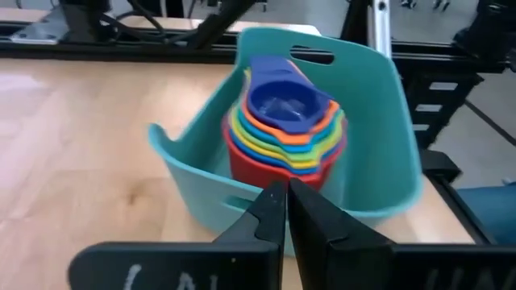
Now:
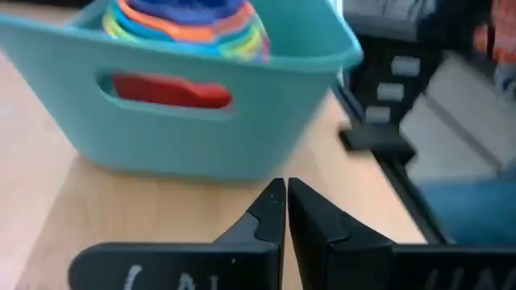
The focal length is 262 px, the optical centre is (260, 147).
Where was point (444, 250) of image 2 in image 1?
on the gripper
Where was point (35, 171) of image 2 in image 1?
hidden
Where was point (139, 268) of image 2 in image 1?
on the gripper
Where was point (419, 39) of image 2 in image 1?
[455, 66]
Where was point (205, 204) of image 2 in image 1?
hidden
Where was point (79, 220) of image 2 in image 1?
hidden
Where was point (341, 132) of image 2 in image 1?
hidden
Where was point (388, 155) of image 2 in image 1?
[440, 180]
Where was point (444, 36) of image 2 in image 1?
[479, 60]
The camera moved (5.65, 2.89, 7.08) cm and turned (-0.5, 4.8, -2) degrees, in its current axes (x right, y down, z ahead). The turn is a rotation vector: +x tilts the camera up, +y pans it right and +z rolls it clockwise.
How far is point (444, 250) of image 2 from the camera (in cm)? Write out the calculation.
In image 1: it moves with the camera, so can't triangulate
Depth ≈ 3.5 cm
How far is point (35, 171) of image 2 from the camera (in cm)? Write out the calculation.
In image 1: hidden, so can't triangulate
Depth ≈ 13.1 cm
